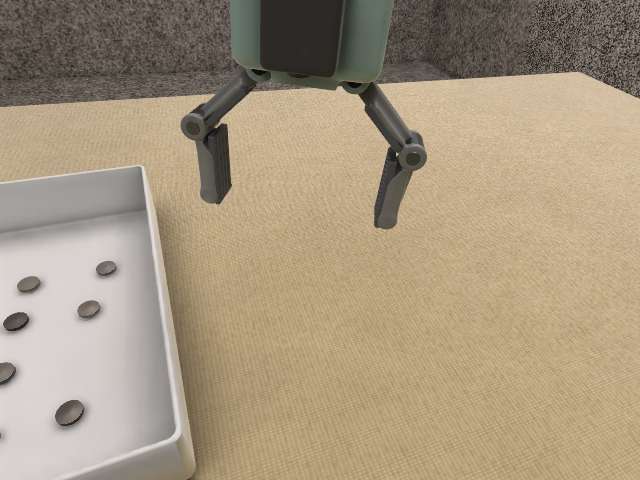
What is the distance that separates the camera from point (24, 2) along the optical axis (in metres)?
2.289

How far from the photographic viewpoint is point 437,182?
0.625 m

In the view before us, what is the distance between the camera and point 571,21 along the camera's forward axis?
218.6cm

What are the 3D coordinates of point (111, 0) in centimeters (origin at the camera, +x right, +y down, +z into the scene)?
(-128.2, -147.3, 241.9)

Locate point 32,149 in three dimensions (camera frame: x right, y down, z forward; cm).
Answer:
(-44.5, -14.0, 60.8)

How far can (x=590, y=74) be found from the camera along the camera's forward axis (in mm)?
2139

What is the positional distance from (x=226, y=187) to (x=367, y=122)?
0.573 m

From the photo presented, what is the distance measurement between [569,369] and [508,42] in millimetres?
2824

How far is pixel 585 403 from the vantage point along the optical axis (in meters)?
0.361

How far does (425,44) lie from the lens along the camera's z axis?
3.322 metres

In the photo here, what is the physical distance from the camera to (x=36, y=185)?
17.35 inches

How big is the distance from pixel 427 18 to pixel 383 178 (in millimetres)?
3530

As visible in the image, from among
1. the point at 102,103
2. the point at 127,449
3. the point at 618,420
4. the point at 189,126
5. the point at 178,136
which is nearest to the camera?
the point at 189,126

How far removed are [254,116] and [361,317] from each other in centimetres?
49.3

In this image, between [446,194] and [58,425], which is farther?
[446,194]

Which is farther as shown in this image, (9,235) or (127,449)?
(9,235)

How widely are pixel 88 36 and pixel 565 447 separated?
310.7cm

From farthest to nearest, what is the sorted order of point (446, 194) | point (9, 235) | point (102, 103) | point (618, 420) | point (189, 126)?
point (102, 103) → point (446, 194) → point (9, 235) → point (618, 420) → point (189, 126)

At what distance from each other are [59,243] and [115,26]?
2662 millimetres

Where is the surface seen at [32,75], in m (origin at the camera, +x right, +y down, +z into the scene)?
(-1.849, -1.058, 2.530)

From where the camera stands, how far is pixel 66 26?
7.961ft

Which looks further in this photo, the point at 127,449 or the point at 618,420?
the point at 618,420

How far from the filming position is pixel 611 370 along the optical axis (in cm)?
38.9
